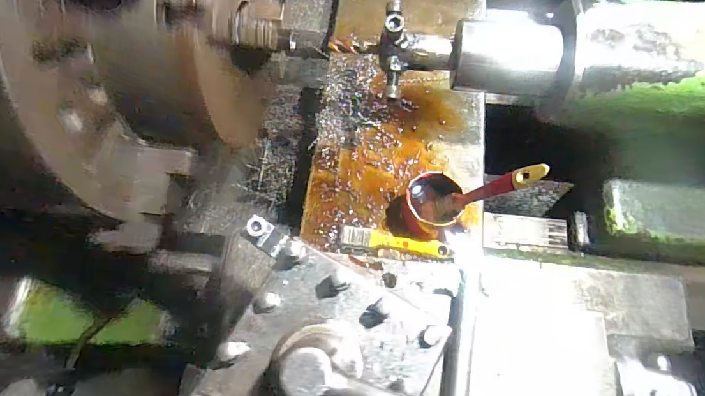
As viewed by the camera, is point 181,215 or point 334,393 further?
point 181,215

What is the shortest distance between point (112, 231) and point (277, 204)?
0.916 feet

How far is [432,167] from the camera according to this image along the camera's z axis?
520 mm

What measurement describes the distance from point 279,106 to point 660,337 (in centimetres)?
64.5

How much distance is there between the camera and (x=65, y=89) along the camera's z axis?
1.078 feet

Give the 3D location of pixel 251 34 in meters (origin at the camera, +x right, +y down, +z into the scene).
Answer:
(-0.093, -0.151, 0.390)

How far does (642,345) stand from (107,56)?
2.044 ft

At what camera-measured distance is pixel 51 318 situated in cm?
64.6

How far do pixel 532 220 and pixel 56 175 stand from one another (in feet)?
1.777

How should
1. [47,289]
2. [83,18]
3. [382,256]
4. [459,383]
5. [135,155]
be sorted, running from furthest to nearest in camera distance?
[47,289], [382,256], [135,155], [459,383], [83,18]

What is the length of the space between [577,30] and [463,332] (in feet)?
0.941

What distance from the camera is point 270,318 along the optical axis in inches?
12.38

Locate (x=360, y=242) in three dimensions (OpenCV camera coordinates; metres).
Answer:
(0.009, 0.049, 0.482)

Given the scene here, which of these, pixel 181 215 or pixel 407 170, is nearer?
pixel 407 170

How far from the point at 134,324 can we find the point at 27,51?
702 millimetres

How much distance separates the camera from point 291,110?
75.1 cm

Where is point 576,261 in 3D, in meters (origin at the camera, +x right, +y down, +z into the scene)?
(0.284, 0.080, 0.529)

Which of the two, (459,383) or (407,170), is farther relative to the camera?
(407,170)

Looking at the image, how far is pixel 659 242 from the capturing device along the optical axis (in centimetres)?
49.3

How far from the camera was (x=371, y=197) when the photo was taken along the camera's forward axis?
1.672ft

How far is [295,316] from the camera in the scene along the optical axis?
1.035ft

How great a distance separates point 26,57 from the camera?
291 millimetres

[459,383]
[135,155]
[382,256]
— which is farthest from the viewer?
[382,256]
